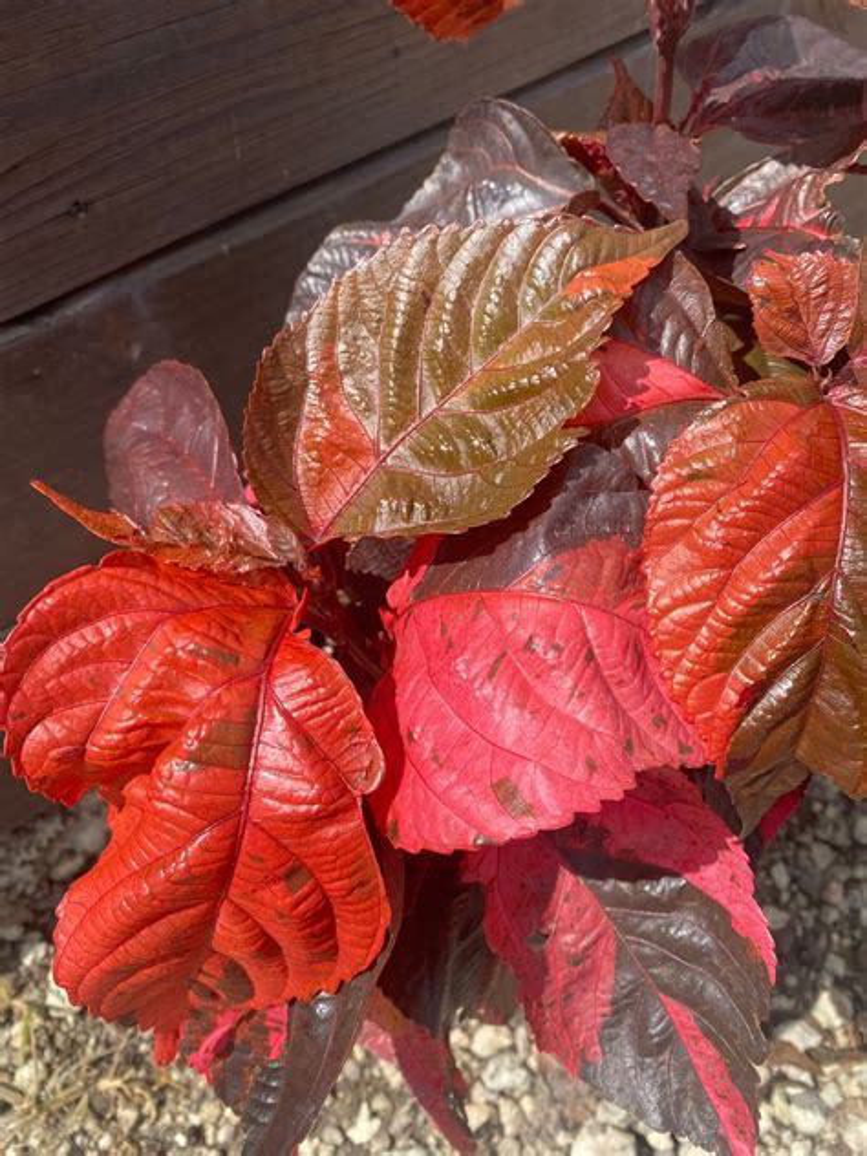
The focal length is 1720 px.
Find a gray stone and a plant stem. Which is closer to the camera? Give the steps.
Gray stone: pixel (602, 1142), depth ≈ 72.2 cm
Plant stem: pixel (664, 86), depth ≈ 58.1 cm
Comparison: 58.1 < 72.2
Answer: plant stem
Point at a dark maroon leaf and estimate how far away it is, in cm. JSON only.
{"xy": [461, 189], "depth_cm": 61.8}
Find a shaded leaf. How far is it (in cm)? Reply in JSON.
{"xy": [436, 375], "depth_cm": 51.0}
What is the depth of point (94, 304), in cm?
71.5
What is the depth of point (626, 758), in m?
0.473
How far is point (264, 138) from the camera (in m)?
0.723
